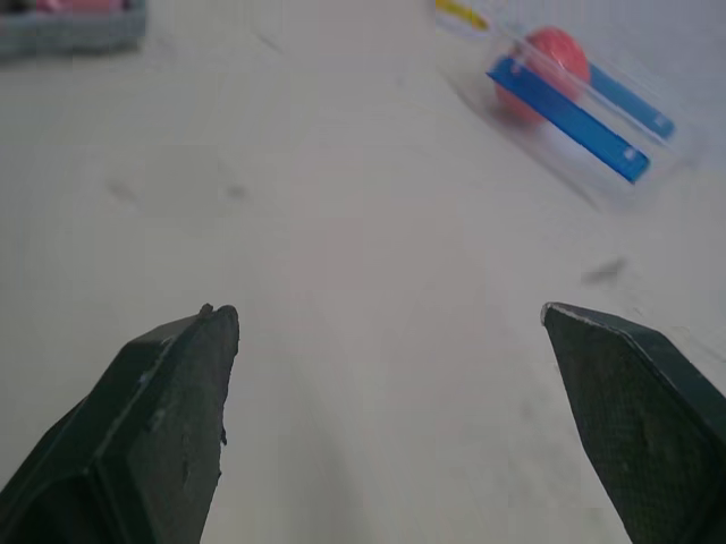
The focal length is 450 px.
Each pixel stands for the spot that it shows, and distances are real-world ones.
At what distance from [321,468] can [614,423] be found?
67 mm

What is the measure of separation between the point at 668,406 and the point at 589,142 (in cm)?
38.4

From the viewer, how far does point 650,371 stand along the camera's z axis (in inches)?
2.58

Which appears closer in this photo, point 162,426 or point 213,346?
point 162,426

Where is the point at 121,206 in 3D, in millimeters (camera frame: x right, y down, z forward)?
(-96, -29, 177)

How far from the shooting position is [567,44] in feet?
1.236

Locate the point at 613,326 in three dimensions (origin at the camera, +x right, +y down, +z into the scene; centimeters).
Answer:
(4.3, 0.8, 7.6)

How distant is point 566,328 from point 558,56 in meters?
0.377

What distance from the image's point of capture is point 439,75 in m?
0.399

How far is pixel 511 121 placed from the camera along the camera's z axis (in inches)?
15.04

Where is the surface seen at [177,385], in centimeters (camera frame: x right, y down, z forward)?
(-2.7, 1.6, 6.5)

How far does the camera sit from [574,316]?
0.087 m

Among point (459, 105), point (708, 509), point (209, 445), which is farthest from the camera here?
point (459, 105)

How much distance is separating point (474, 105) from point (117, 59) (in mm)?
271

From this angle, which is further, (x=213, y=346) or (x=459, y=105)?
(x=459, y=105)

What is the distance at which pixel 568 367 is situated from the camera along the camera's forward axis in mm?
90

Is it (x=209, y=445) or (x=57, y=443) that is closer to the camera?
(x=57, y=443)

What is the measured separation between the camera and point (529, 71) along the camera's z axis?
0.392 meters

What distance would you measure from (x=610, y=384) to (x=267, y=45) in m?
0.328

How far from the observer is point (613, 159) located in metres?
0.382

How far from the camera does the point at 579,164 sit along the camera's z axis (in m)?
0.372

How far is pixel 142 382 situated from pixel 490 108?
0.390 metres

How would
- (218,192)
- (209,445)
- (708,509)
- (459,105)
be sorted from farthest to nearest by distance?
(459,105) > (218,192) > (209,445) > (708,509)
